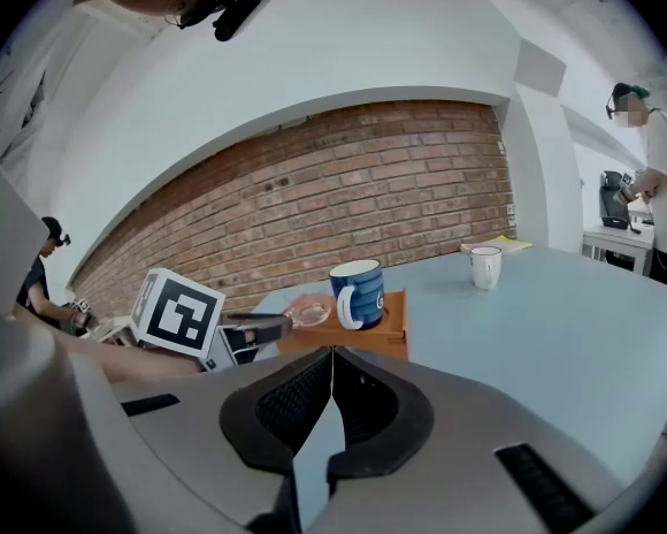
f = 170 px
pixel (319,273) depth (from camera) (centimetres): 73.3
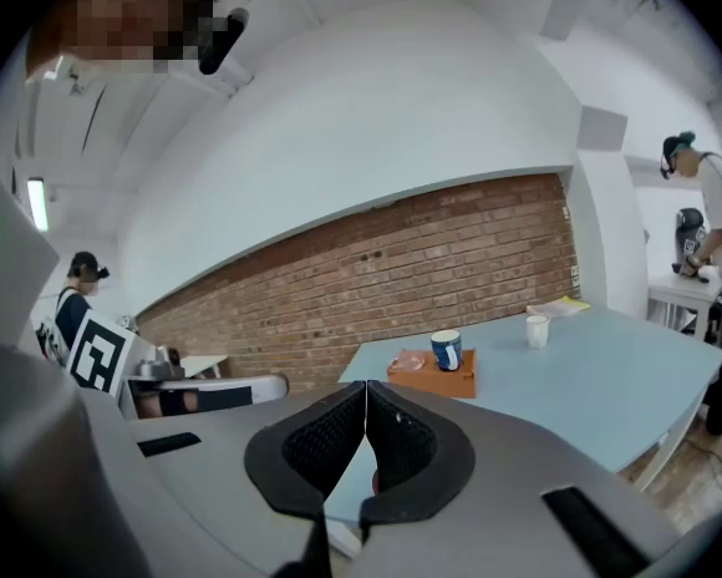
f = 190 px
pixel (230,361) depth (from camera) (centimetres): 132.6
